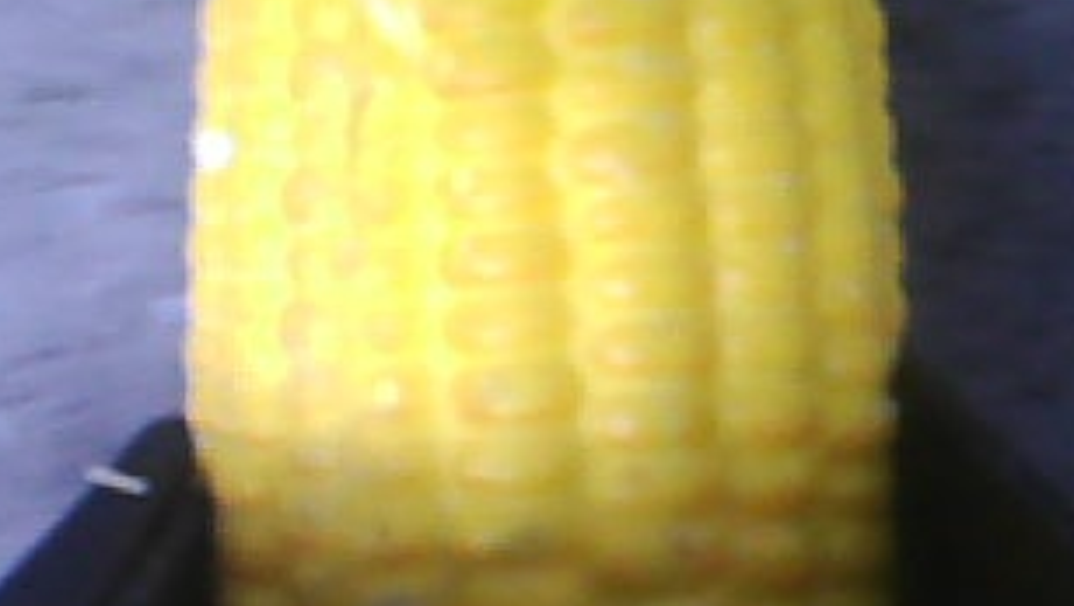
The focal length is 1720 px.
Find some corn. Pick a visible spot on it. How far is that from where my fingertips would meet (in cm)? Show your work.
Where the fingertips would meet: at (572, 544), depth ≈ 11.7 cm
Corn: at (540, 78), depth ≈ 9.1 cm
Ahead = object depth - fingertip depth = 9.1 - 11.7 = -2.6 cm
Right of the fingertips ≈ -0.2 cm
Down from the fingertips ≈ -3.2 cm
Total distance = √(ahead² + right² + down²) = √((-2.6)² + (-0.2)² + (-3.2)²) = 4.1 cm
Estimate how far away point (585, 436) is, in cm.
8.8
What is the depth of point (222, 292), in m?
0.100
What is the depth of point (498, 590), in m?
0.087
